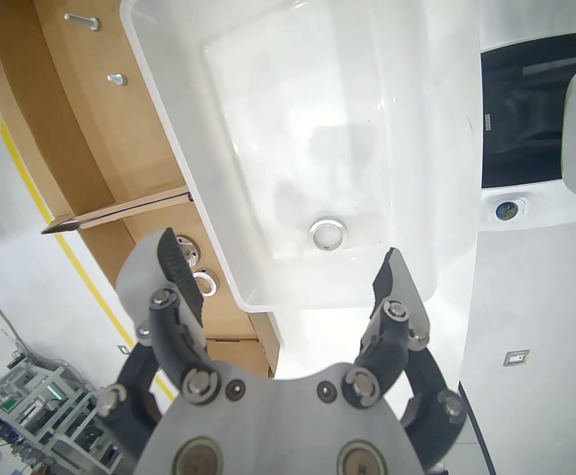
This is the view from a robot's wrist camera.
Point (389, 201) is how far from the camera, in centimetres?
About 24.9 cm.
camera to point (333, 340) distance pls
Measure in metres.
About 0.362 m.
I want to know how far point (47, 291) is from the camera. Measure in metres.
About 1.848 m.
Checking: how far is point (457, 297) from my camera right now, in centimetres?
About 27.3 cm.
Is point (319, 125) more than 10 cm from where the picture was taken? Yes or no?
Yes.
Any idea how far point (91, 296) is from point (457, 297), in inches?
About 92.5 in.
